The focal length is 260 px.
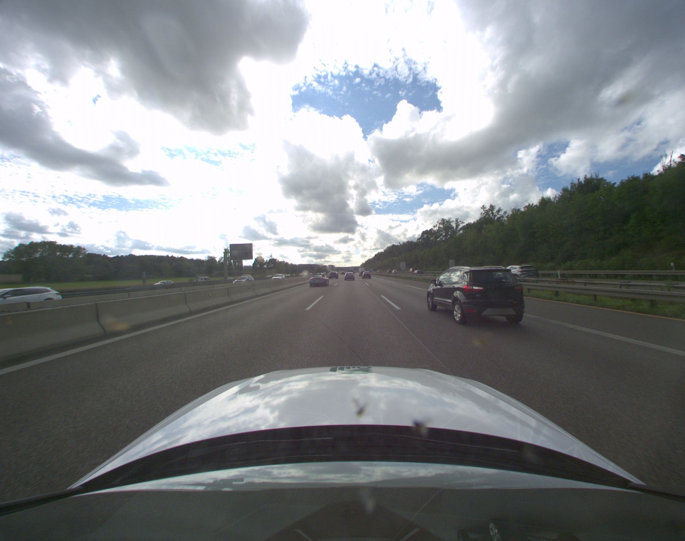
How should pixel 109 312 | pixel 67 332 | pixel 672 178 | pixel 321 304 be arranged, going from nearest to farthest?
pixel 67 332 < pixel 109 312 < pixel 321 304 < pixel 672 178

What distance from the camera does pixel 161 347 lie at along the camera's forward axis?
5442 millimetres

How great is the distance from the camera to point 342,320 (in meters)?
8.09

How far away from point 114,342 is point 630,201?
38026 mm

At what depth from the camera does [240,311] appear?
10.2 metres

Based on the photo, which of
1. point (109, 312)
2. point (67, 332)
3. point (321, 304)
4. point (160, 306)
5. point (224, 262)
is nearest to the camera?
point (67, 332)

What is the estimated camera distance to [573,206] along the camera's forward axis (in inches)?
1208

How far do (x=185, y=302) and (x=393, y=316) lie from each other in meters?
8.07

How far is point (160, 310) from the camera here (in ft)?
28.8

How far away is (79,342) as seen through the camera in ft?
19.3

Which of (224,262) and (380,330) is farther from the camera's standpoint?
(224,262)

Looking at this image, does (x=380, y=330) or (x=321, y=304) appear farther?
(x=321, y=304)

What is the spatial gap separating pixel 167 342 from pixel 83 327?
2459 millimetres

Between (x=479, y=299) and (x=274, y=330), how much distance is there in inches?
204

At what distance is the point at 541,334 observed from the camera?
19.3 ft

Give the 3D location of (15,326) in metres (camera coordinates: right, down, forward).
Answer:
(-6.46, 1.12, 5.00)

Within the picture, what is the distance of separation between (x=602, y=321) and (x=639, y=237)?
25.1m

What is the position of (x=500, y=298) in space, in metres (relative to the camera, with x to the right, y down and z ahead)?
(3.47, 0.65, 5.81)

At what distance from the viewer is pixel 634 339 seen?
5310 millimetres

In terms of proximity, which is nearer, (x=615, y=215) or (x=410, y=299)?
(x=410, y=299)

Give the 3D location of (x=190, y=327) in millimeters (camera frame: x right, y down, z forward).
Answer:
(-4534, 1660, 7415)

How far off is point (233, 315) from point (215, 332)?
9.35 ft

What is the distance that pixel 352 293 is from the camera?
17.6 metres
